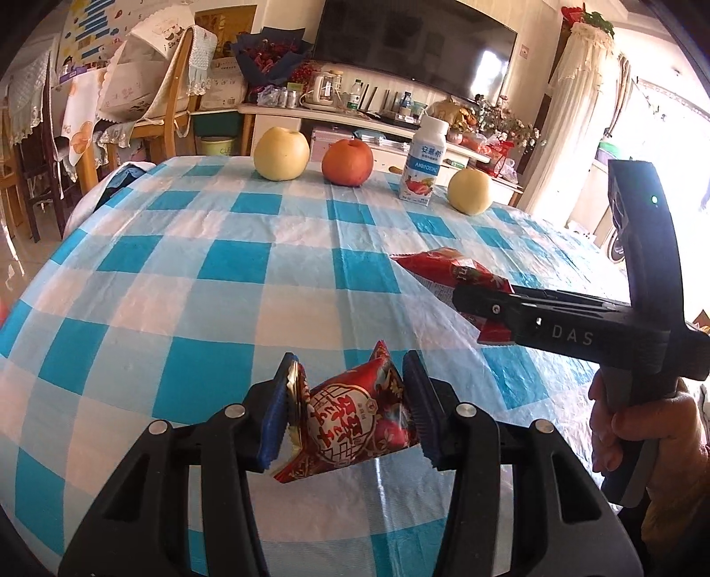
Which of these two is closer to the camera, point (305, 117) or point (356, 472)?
point (356, 472)

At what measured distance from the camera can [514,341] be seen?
0.11m

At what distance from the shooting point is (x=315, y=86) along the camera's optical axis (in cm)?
108.2

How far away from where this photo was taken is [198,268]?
7.68 inches

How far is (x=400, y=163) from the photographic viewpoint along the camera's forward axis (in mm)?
1359

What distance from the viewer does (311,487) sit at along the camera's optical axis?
10.3 cm

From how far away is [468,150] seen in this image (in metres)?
1.33

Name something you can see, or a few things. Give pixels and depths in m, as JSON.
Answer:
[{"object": "tea packet", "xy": [448, 266], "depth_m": 0.172}, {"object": "checked tablecloth", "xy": [222, 266], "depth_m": 0.203}]

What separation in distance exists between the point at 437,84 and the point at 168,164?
5.352 ft

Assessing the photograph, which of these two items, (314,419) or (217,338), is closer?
(314,419)

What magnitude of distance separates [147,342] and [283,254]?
134 millimetres

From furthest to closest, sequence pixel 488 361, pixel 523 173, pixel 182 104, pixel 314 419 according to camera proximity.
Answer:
1. pixel 523 173
2. pixel 182 104
3. pixel 488 361
4. pixel 314 419

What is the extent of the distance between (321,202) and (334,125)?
4.035ft

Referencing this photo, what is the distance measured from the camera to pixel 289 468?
90 mm

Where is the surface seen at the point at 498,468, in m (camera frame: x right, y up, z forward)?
(0.037, -0.045, 0.050)

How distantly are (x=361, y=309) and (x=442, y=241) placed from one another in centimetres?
16.9

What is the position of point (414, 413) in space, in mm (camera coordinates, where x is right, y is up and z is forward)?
(24, -47, 95)

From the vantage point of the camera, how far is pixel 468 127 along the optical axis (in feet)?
4.53
